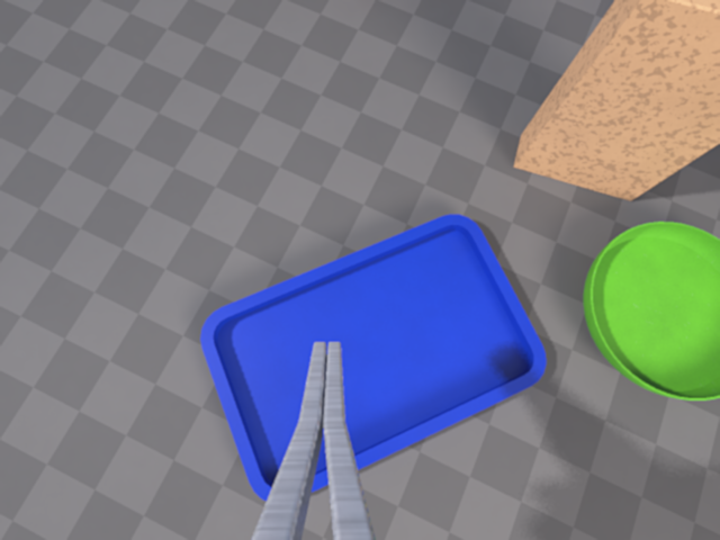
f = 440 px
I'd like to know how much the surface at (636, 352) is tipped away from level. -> 0 degrees.
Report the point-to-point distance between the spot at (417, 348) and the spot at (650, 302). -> 14 cm.
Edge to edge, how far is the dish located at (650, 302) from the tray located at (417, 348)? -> 3 cm.
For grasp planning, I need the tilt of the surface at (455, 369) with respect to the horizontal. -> 0 degrees.
